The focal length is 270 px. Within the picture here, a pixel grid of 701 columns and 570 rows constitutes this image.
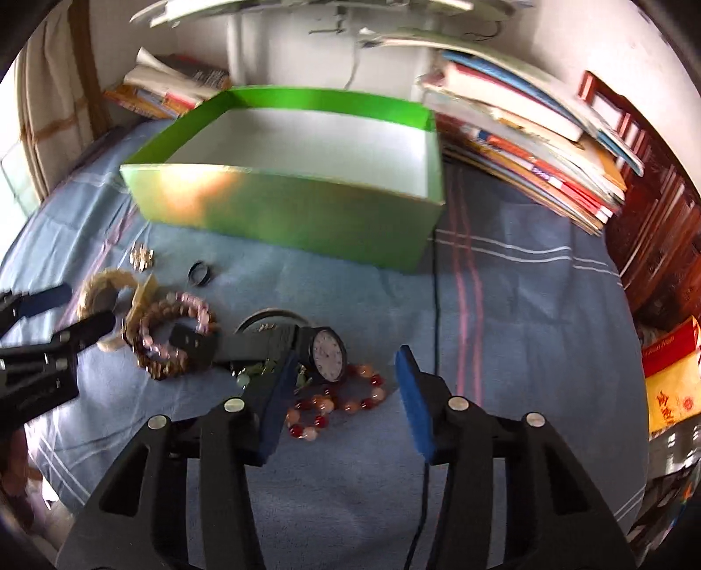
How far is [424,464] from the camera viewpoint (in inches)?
5.17

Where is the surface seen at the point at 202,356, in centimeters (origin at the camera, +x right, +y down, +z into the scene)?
(-9.1, 4.5, 14.9)

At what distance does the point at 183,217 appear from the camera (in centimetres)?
20.7

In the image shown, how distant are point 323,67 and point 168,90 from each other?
12.02 inches

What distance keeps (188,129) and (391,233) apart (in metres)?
0.27

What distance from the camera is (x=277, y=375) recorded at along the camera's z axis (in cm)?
9.0

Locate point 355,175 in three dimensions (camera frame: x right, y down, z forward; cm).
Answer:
(1.0, -11.9, 27.7)

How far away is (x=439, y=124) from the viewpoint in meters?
0.30

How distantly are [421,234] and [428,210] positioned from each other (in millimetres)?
21

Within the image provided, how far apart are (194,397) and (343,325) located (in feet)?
0.37

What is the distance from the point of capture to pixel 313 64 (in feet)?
1.31

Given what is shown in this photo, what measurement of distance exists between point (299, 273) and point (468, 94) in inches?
9.78

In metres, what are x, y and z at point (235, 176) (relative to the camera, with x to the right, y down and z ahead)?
(-0.074, -0.072, 0.159)

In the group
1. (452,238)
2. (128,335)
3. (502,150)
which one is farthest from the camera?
(502,150)

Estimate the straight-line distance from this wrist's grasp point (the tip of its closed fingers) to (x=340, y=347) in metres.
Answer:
0.02

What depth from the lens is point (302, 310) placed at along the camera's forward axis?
0.610 ft

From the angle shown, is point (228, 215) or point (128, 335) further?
point (228, 215)

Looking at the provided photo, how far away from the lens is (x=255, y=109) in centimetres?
29.6

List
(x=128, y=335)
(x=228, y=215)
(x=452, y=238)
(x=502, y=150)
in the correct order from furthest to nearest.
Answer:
(x=502, y=150) → (x=452, y=238) → (x=228, y=215) → (x=128, y=335)

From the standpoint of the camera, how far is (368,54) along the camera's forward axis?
0.37 metres

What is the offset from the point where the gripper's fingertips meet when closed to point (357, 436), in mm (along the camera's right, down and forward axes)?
(5, 53, 12)

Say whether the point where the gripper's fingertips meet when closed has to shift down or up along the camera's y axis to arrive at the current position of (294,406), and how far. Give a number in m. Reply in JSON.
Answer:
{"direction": "down", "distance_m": 0.035}

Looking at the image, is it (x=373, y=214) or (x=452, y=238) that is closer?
(x=373, y=214)

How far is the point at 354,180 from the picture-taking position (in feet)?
0.89

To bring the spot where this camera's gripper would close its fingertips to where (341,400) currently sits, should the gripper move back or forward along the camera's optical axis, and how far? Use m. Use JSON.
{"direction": "forward", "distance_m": 0.023}

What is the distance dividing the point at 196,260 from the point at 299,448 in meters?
0.17

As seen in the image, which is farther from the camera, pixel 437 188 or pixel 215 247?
pixel 215 247
